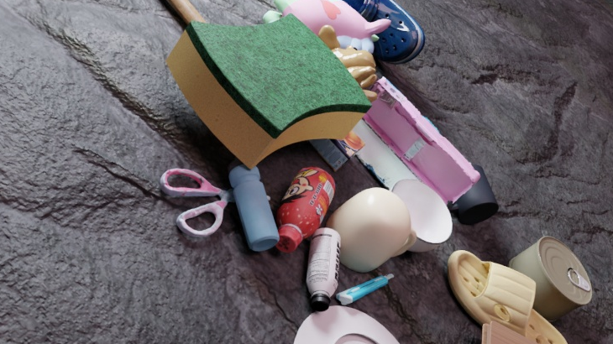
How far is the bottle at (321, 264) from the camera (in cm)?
99.7
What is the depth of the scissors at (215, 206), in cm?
97.9
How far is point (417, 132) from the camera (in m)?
1.19
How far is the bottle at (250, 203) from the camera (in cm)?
97.7
